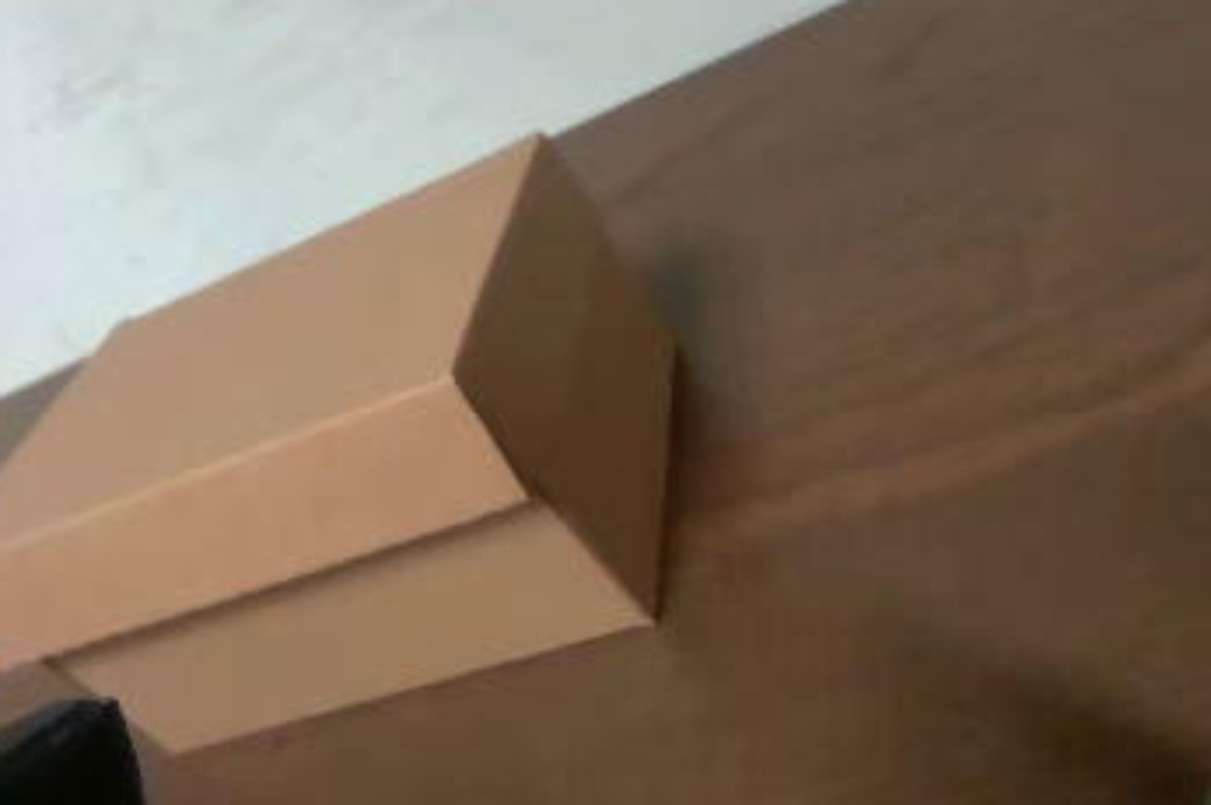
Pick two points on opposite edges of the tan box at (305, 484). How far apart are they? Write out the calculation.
Real span ≈ 15.1 cm
Opposite edges: (215, 286), (398, 687)
Apparent span = √((398 − 215)² + (687 − 286)²) = 441 px
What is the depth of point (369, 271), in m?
0.35
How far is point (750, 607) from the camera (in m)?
0.32
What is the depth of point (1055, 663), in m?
0.26
